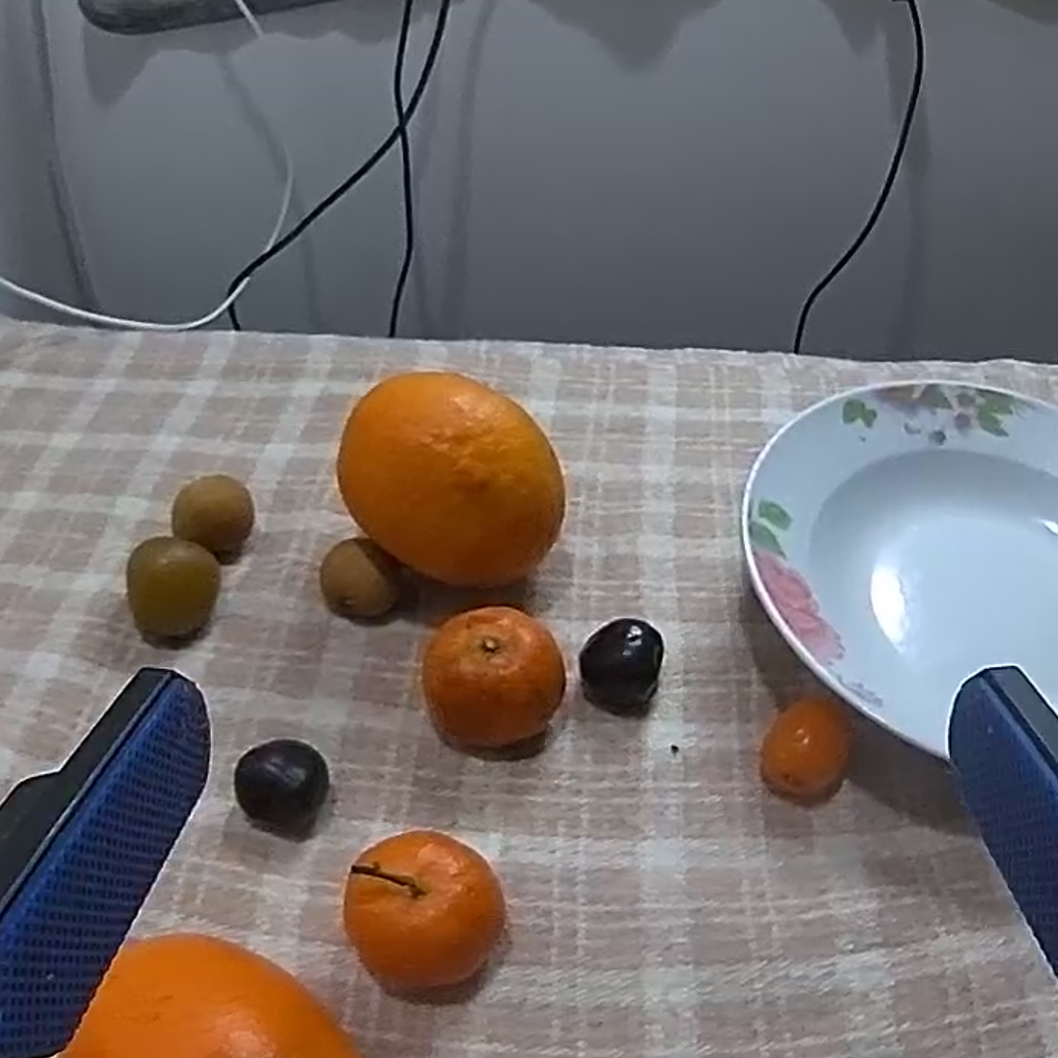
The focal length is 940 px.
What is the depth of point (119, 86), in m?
0.488
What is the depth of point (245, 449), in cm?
34.9
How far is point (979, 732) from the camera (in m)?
0.098
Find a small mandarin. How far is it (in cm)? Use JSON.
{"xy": [806, 744], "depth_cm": 23.4}
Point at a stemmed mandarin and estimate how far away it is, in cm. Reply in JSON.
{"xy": [425, 906], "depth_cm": 18.2}
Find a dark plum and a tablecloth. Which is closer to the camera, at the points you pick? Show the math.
Dark plum: at (619, 663), depth ≈ 25.8 cm
Tablecloth: at (753, 1045), depth ≈ 18.0 cm
Compare the depths: 18.0 < 25.8
Answer: tablecloth
